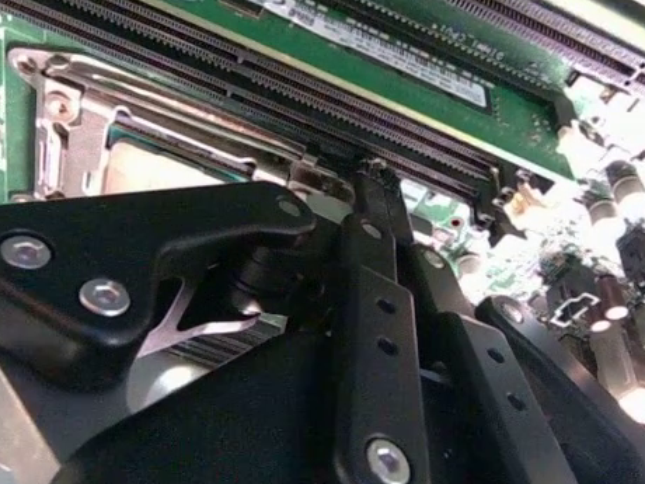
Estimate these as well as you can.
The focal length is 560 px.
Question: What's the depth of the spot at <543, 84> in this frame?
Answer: 0.130 metres, roughly.

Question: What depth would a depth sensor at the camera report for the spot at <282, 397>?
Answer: 0.074 metres, roughly.

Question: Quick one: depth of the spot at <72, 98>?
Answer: 0.145 metres, roughly.

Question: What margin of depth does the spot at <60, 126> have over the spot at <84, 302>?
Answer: About 0.086 metres further away.

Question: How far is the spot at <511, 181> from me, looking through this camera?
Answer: The spot at <511, 181> sits about 0.135 metres away.

